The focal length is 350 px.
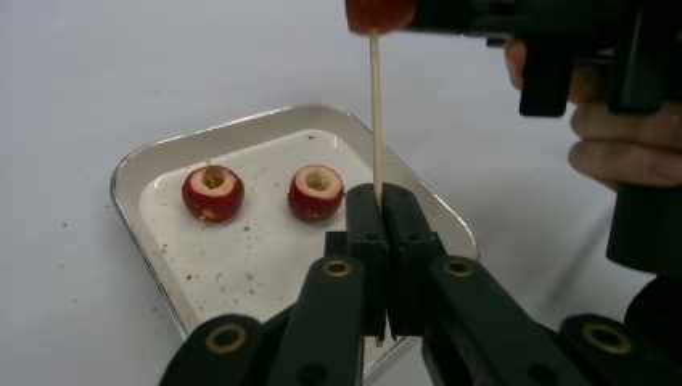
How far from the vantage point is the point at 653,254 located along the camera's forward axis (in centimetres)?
11.9

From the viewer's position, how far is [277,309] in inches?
6.21

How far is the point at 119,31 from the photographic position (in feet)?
0.880

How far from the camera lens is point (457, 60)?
1.301 ft

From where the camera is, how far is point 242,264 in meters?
0.167

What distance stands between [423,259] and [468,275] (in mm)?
10

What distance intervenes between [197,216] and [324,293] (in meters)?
0.129

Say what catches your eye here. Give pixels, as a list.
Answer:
- upright skewer (377, 113)

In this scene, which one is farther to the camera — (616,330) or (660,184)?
(660,184)

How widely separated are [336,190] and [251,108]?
10.6 cm

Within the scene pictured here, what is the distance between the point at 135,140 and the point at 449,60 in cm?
32.8

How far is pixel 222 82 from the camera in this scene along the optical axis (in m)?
0.259

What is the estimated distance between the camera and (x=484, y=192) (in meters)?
0.255

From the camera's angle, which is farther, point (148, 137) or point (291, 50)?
point (291, 50)

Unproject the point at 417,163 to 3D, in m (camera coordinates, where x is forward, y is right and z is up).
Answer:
(0.257, 0.056, 0.022)

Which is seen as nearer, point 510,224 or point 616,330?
point 616,330

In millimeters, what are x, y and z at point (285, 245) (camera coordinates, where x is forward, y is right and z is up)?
(180, -29, -27)

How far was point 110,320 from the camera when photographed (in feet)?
0.460
